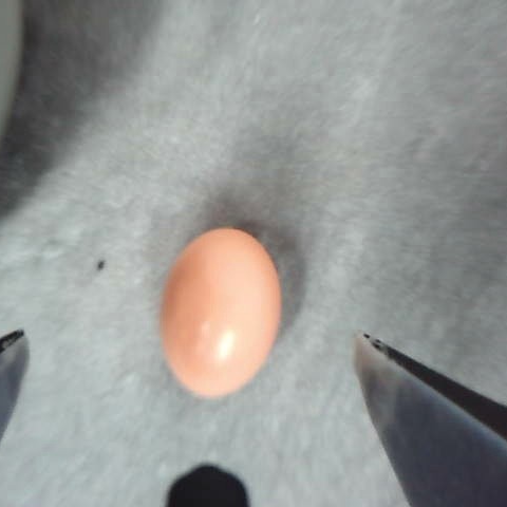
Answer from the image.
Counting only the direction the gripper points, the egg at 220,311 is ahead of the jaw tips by 0.023 m.
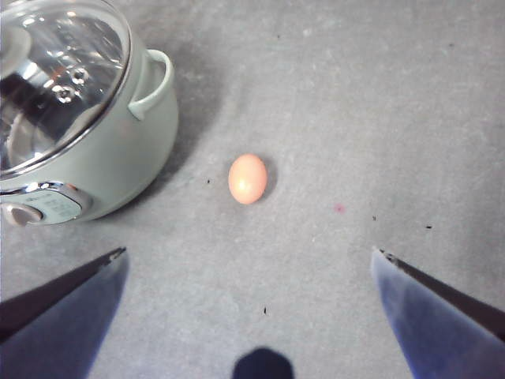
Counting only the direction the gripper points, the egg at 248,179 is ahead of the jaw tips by 0.240 m.
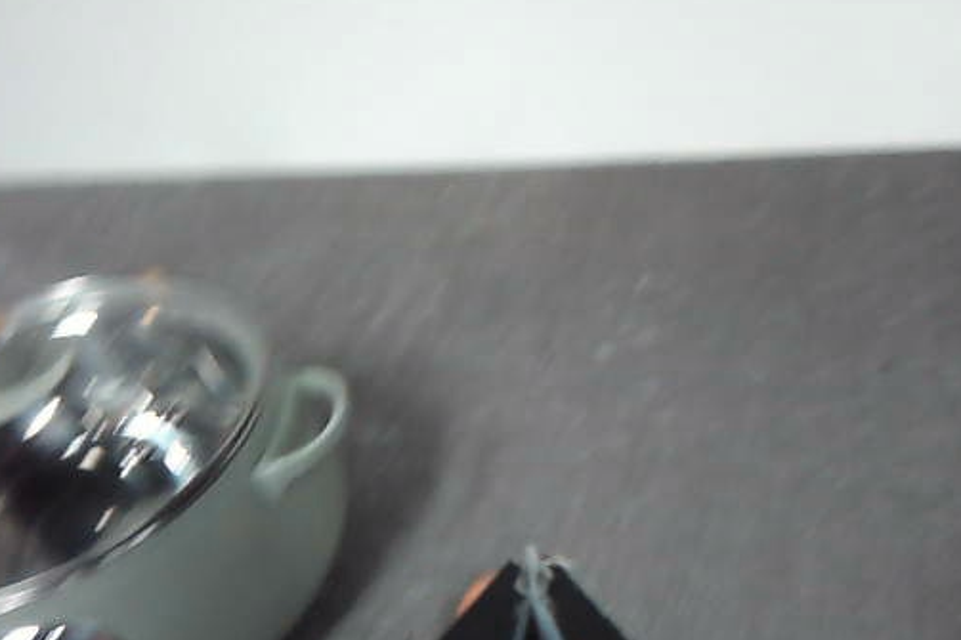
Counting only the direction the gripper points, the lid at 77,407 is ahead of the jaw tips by 0.338 m.
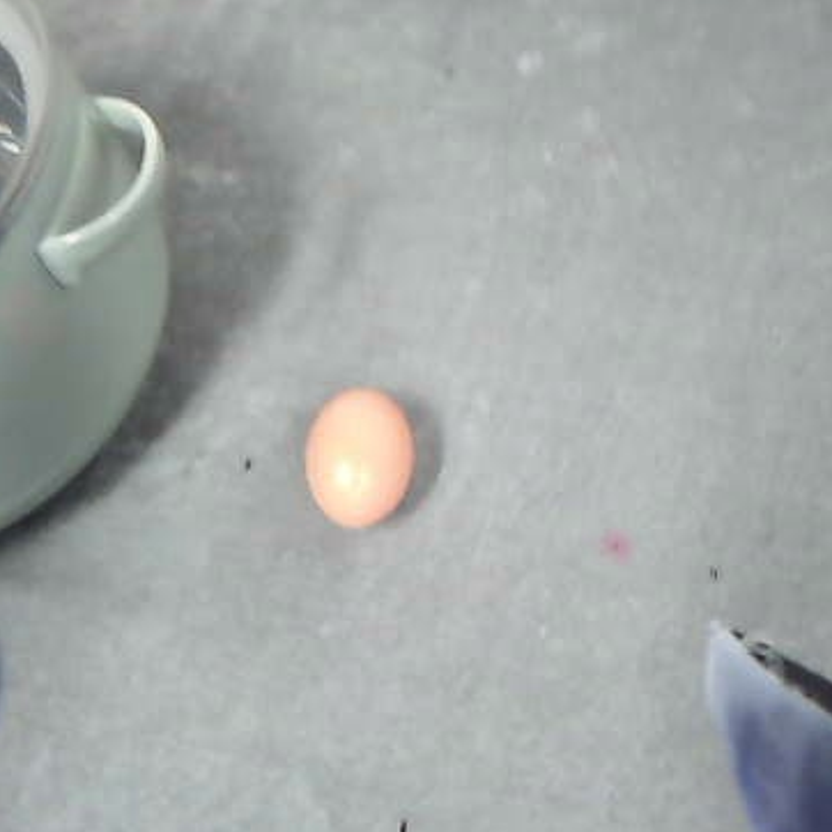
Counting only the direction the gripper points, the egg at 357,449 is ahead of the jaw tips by 0.252 m.
